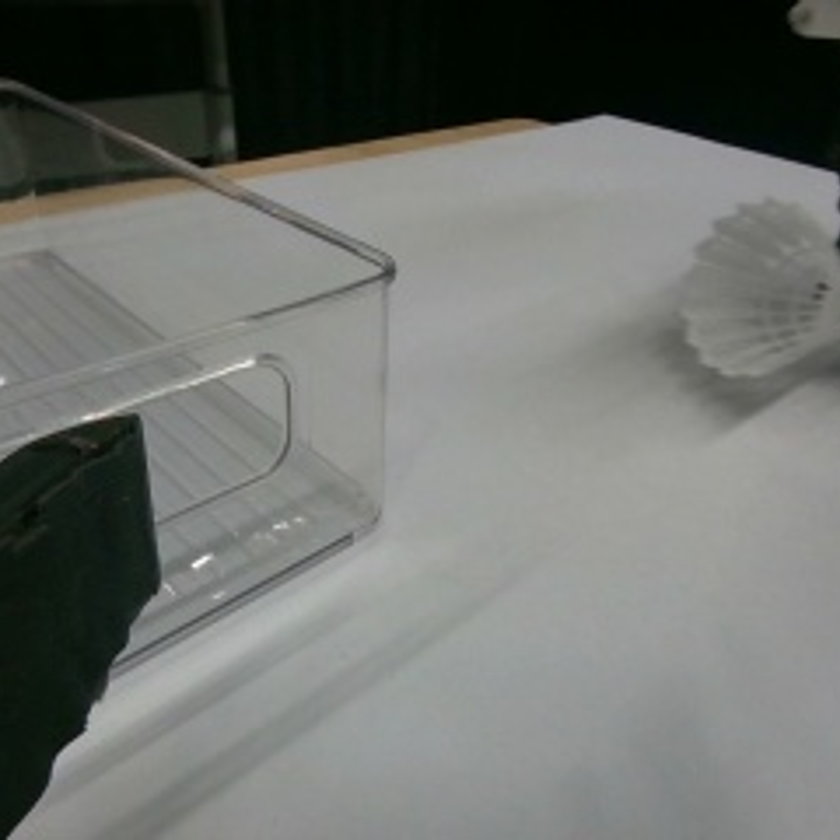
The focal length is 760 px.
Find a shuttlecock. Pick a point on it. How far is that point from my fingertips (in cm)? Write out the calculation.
Where the fingertips would meet: pixel (520, 471), depth ≈ 11.4 cm
Shuttlecock: pixel (771, 292), depth ≈ 29.1 cm
Forward = object depth − fingertip depth = 29.1 − 11.4 = 17.7 cm
Right of the fingertips ≈ 11.2 cm
Down from the fingertips ≈ -5.7 cm
Total distance = √(forward² + right² + down²) = √(17.7² + 11.2² + (-5.7)²) = 21.7 cm
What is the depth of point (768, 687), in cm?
18.2
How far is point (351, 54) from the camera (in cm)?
157.8
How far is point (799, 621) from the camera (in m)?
0.201
